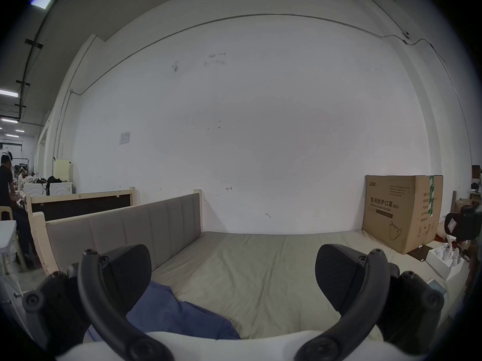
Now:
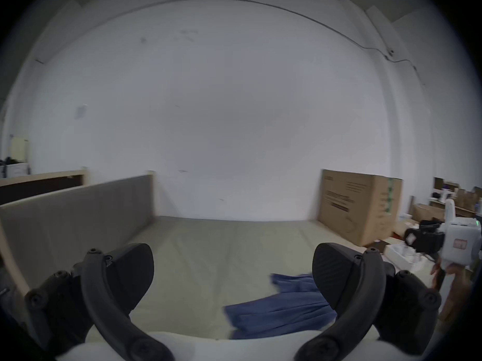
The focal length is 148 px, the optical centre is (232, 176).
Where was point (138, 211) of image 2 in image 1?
[186, 227]
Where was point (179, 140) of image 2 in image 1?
[222, 159]
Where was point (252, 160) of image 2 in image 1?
[294, 173]
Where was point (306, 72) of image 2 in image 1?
[333, 75]
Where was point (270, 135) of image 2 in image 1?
[310, 146]
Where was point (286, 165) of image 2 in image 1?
[328, 174]
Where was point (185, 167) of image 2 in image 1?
[229, 184]
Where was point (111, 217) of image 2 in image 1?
[161, 233]
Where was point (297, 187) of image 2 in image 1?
[341, 197]
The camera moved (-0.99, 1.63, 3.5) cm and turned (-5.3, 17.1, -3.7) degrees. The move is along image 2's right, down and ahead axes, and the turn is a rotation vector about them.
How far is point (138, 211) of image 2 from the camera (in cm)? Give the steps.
In image 1: (186, 227)
Lens distortion: too large to triangulate
Depth ≈ 71.9 cm
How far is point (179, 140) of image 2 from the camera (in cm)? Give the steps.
In image 1: (222, 159)
Lens distortion: small
Without the rotation = (222, 159) rotated by (5.3, -17.1, 3.7) degrees = (176, 141)
Disparity in x = 176 - 179 = -3 px, too small to triangulate
Depth ≈ 116.6 cm
